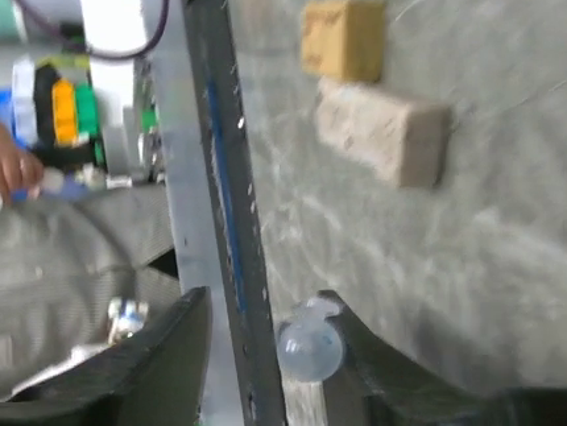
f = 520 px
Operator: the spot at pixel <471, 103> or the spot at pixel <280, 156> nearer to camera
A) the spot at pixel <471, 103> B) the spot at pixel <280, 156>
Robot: A) the spot at pixel <471, 103>
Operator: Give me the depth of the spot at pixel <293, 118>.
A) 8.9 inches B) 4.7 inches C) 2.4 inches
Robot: A) 8.9 inches
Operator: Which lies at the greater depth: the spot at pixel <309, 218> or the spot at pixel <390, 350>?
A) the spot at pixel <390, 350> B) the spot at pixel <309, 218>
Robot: B) the spot at pixel <309, 218>
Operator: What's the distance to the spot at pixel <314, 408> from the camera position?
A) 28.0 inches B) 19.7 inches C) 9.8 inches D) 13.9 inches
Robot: C) 9.8 inches
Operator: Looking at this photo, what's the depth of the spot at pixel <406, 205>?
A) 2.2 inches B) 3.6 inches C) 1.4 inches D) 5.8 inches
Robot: D) 5.8 inches
